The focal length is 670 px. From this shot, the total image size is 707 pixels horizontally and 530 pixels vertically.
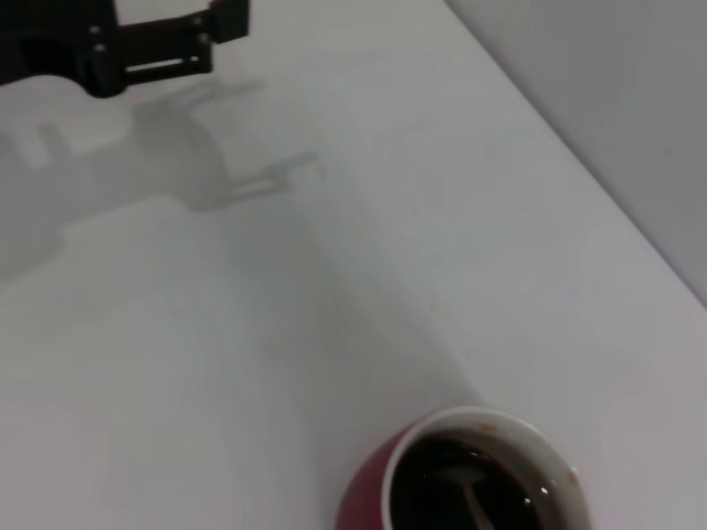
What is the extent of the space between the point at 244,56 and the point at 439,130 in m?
0.140

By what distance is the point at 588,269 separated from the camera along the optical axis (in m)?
0.409

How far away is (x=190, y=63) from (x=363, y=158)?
0.155 meters

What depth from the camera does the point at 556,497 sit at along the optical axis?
0.872 ft

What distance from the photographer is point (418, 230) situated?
0.401 metres

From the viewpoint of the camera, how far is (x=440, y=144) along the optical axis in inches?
17.46

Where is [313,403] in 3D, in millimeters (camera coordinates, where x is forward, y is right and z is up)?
(331, -24, -68)

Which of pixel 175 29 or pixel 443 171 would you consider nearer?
pixel 175 29

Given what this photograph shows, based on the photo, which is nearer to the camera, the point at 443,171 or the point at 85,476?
the point at 85,476

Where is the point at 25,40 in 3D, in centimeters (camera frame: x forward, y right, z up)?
(25.0, -12.4, 8.4)

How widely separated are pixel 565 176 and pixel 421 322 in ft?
0.522

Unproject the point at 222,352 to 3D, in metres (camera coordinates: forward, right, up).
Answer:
(0.336, -0.069, -0.043)

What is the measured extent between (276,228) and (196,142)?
0.076m

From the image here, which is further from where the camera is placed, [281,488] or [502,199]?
[502,199]

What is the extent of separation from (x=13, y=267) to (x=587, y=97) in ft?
1.147

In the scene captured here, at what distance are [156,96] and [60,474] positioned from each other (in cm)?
23.3

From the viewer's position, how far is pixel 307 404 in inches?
12.99

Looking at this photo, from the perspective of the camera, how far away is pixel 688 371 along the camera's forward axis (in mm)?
383

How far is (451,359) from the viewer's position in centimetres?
35.9

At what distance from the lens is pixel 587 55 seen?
0.421 m

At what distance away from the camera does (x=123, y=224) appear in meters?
0.365
